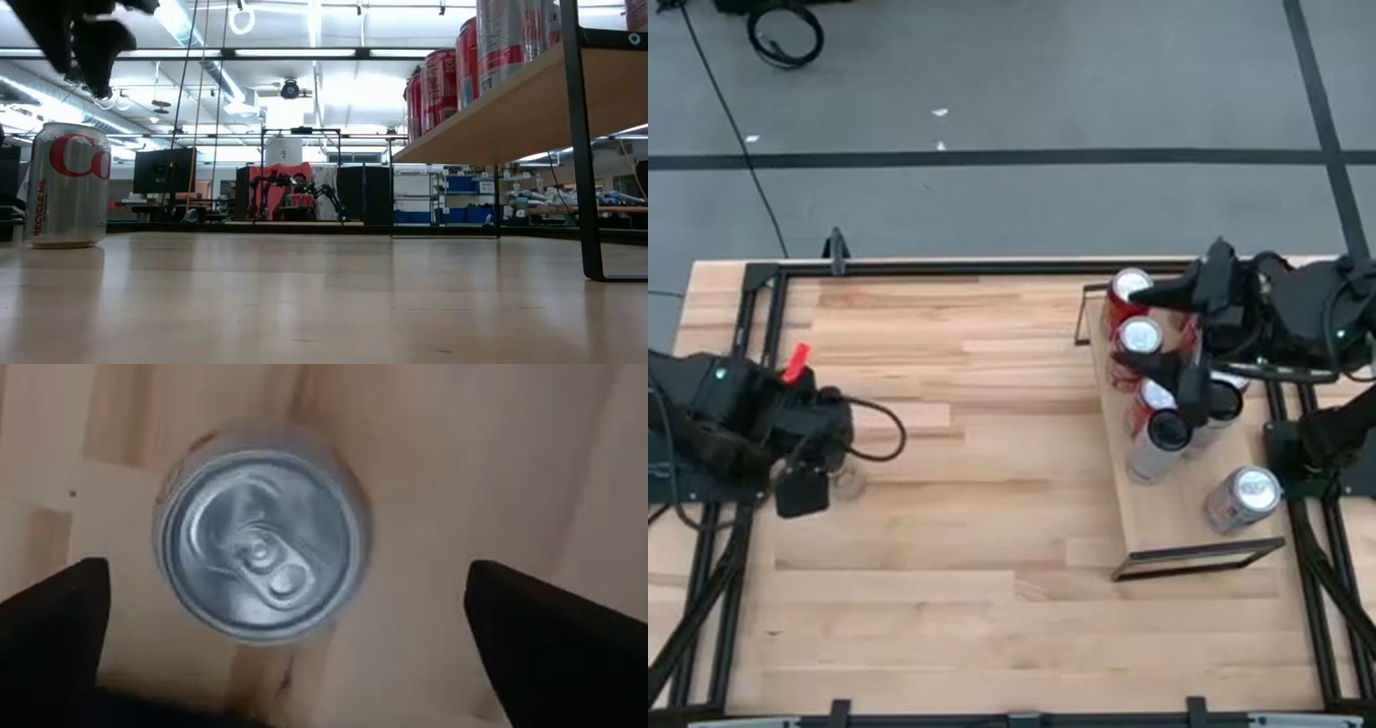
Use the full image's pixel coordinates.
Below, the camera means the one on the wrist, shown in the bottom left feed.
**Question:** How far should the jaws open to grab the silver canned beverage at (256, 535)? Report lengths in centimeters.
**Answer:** ~5.9 cm.

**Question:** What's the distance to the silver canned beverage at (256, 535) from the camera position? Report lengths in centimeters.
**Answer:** ~15.5 cm.

